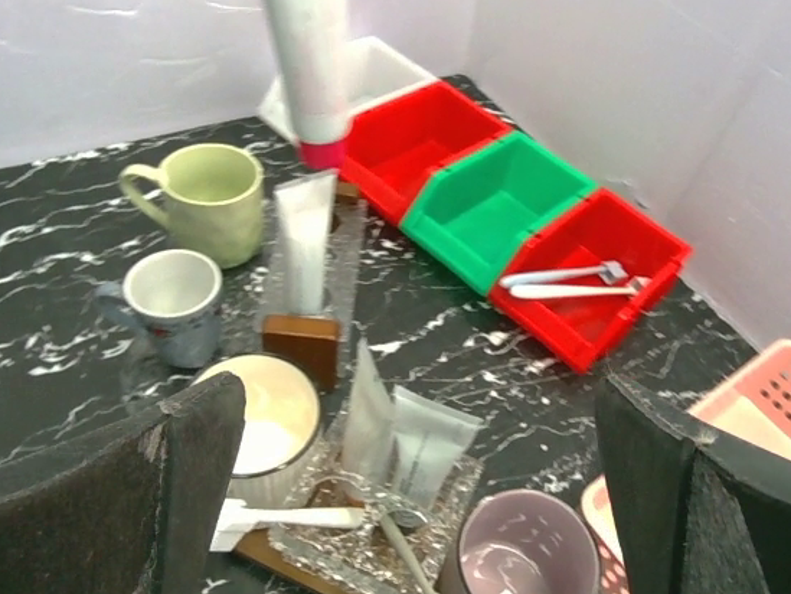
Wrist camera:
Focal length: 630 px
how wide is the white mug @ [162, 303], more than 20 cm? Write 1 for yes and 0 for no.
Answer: 0
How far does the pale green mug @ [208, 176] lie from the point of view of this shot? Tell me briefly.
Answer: The camera is 59.3 cm from the pale green mug @ [208, 176].
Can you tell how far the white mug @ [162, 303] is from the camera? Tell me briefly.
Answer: Estimated at 49.5 cm.
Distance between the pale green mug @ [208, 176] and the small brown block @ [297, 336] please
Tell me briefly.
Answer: approx 21.7 cm
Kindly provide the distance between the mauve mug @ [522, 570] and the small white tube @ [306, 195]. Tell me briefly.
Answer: Roughly 30.4 cm.
